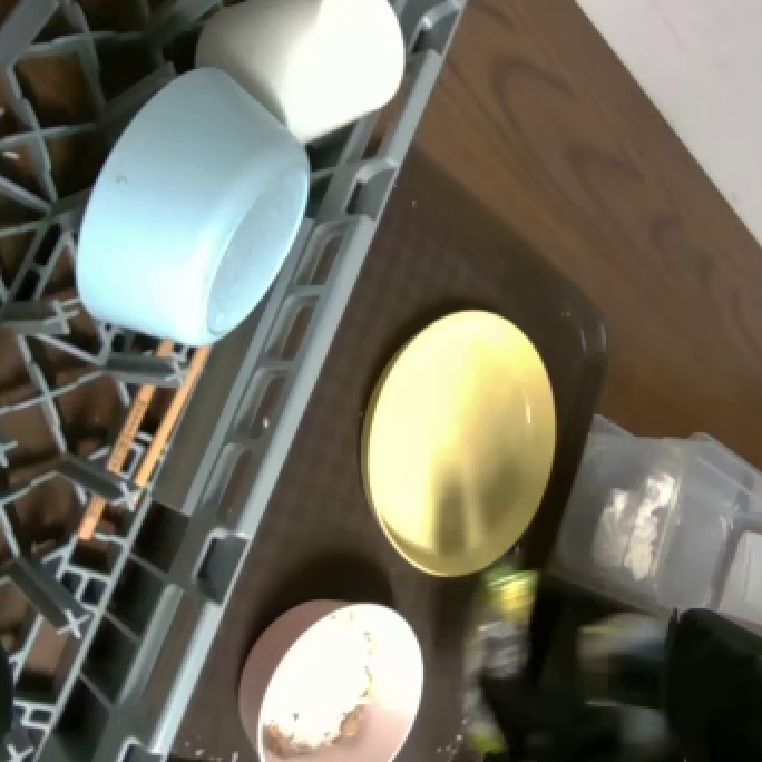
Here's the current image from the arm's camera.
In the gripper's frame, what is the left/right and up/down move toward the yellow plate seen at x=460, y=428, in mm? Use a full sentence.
The in-plane displacement from the gripper axis to the yellow plate seen at x=460, y=428 amounts to 93 mm to the right and 175 mm down.
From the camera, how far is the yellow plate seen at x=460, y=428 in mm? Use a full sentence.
The depth at the yellow plate is 517 mm.
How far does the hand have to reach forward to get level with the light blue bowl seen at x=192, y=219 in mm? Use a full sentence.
The fingertips would draw level with the light blue bowl after a forward move of 194 mm.
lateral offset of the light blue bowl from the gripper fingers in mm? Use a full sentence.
The arm's lateral step to align the jaws with the light blue bowl is 49 mm to the left.
